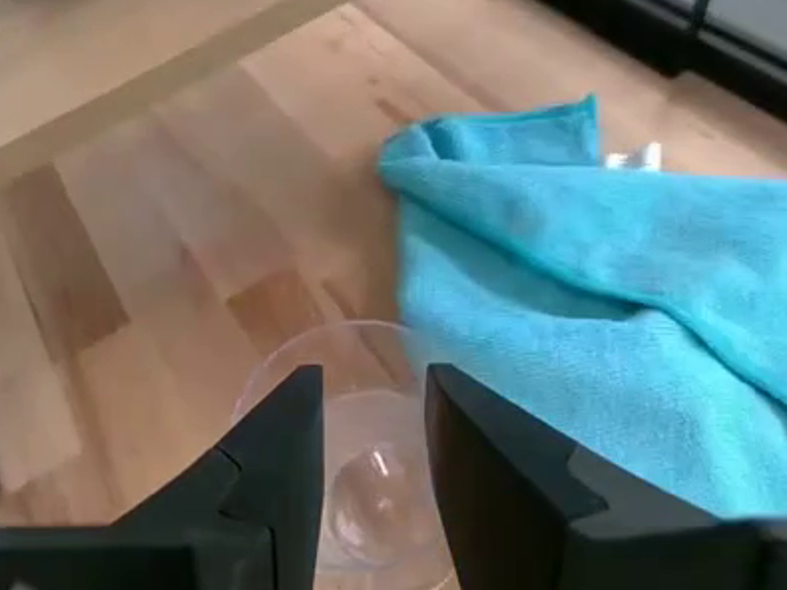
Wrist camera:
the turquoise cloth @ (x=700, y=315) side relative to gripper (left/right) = right
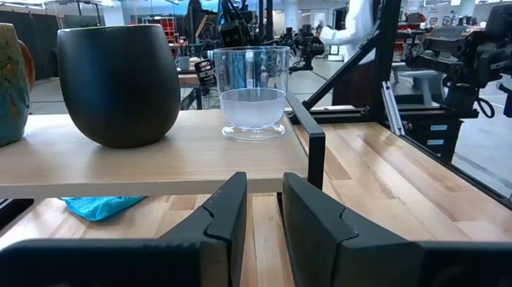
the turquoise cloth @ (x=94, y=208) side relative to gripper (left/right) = left
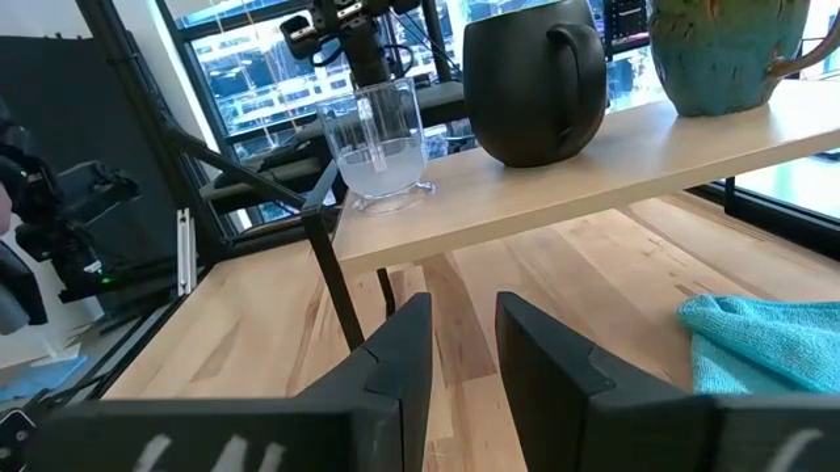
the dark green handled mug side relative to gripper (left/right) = right
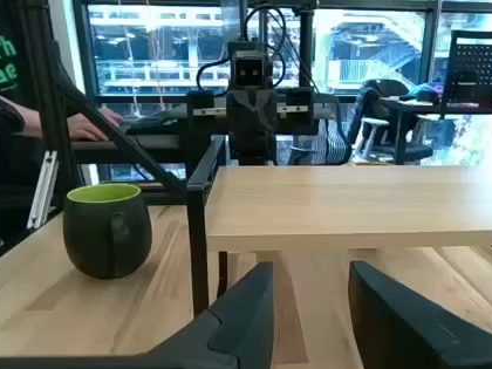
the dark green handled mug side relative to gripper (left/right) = left
